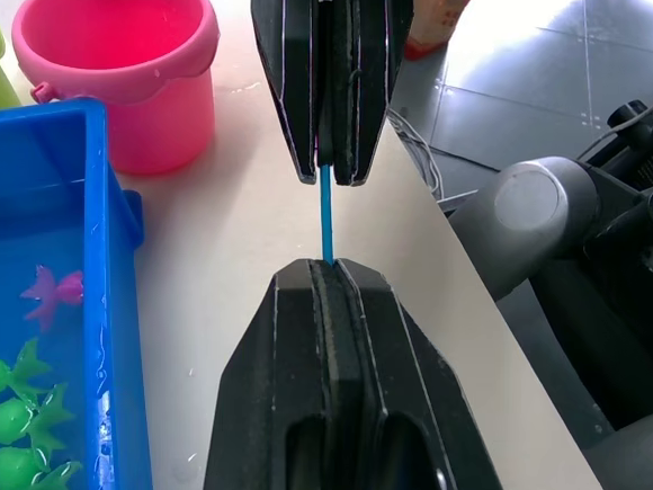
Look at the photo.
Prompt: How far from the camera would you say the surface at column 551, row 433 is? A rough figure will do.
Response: 24 cm

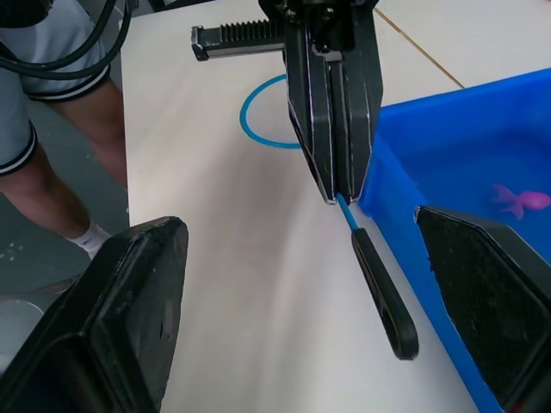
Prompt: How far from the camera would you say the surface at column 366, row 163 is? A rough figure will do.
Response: 12 cm

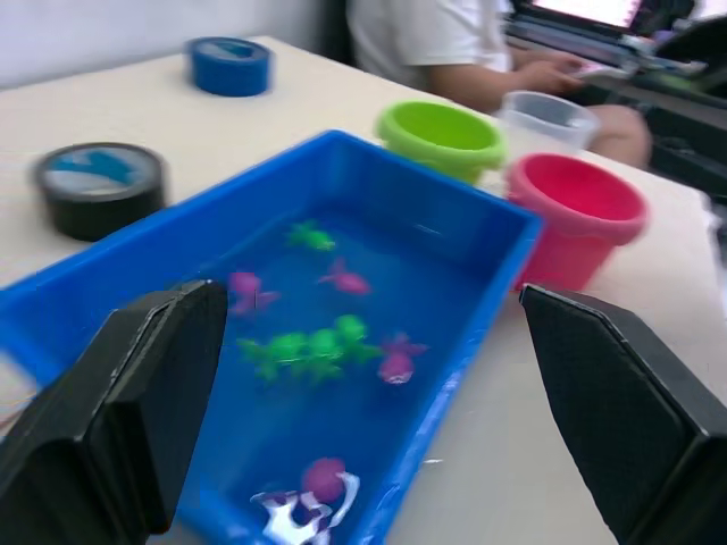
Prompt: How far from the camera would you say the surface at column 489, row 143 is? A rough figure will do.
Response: 43 cm

